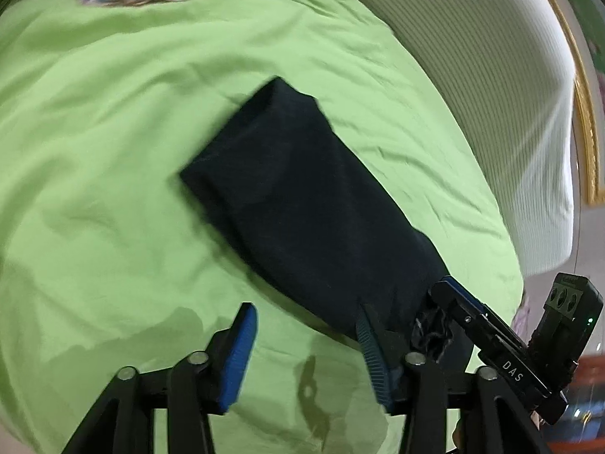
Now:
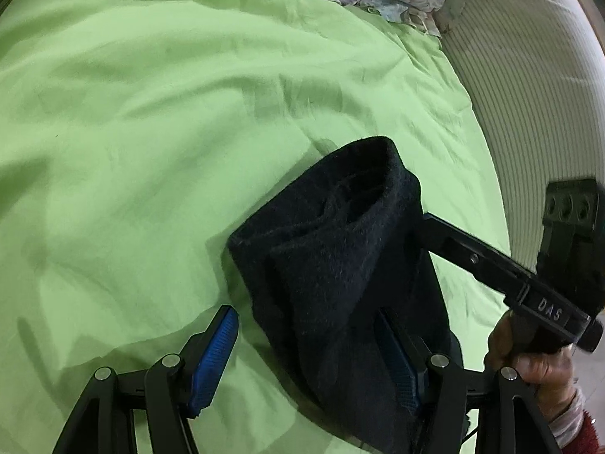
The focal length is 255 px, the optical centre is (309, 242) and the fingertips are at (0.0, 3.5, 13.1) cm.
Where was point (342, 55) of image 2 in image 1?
[240, 30]
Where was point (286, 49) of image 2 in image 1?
[194, 42]
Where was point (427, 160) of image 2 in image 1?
[349, 88]
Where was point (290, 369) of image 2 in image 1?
[242, 254]
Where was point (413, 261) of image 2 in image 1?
[329, 160]
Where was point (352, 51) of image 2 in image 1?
[250, 23]
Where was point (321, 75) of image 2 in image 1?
[221, 52]
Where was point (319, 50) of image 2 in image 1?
[221, 32]
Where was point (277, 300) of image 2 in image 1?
[216, 201]
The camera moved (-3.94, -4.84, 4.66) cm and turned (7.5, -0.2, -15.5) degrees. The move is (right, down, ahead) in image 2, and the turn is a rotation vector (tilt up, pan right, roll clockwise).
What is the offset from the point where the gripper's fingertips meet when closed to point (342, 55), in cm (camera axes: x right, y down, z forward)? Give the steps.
Match in image 1: (240, 30)
Lens distortion: too large to triangulate
Depth by eye ≈ 17.2 cm
Right of the camera ≈ 2.8 cm
Down from the camera ≈ -15.8 cm
Offset = (right, down, depth) - fingertips = (2.8, -15.8, 17.2) - (0.0, 3.5, 13.1) = (2.8, -19.3, 4.1) cm
Between the fingers? no
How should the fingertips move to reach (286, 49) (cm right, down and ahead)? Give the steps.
Match in image 1: (194, 42)
Lens distortion: too large to triangulate
Depth by eye ≈ 13.9 cm
Right of the camera ≈ -1.5 cm
Down from the camera ≈ -13.3 cm
Offset = (right, down, depth) - fingertips = (-1.5, -13.3, 13.9) - (0.0, 3.5, 13.1) = (-1.5, -16.8, 0.8) cm
Between the fingers? no
